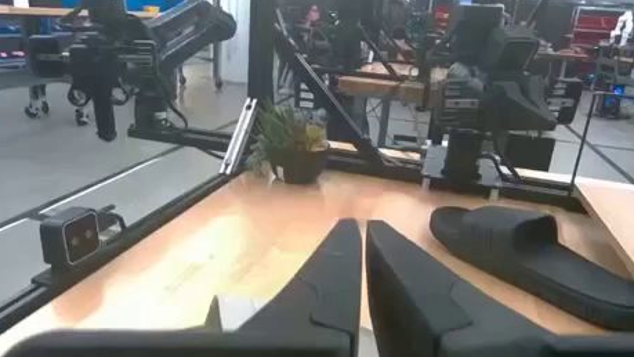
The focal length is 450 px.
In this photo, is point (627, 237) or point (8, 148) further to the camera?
point (8, 148)

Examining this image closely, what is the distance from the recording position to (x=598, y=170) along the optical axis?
3.16 m

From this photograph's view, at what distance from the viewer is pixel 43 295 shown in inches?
15.21

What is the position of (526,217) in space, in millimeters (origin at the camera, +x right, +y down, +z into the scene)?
(223, 42, 478)

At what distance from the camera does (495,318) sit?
0.06m

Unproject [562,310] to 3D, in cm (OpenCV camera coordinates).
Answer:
(23.6, 12.6, 43.0)

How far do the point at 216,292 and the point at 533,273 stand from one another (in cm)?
31.3

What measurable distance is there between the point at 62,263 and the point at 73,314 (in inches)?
2.11

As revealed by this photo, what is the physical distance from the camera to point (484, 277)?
481 mm

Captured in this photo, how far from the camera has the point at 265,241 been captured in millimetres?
523

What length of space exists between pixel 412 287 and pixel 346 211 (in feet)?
1.80

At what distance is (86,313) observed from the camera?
38.1 cm

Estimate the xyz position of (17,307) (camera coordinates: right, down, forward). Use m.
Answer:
(-0.247, 0.106, 0.366)

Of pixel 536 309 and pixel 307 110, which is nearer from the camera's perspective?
pixel 536 309

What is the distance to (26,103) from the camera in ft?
13.76

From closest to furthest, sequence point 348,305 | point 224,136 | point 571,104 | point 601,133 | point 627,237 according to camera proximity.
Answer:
1. point 348,305
2. point 627,237
3. point 571,104
4. point 224,136
5. point 601,133

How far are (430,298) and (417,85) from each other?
185.7 centimetres

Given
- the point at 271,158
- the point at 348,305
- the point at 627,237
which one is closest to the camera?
the point at 348,305

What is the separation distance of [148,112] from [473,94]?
0.59 meters

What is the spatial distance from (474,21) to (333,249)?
57.2 cm

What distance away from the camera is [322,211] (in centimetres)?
61.7

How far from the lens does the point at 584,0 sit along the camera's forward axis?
401.5 cm

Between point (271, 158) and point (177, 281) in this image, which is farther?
point (271, 158)
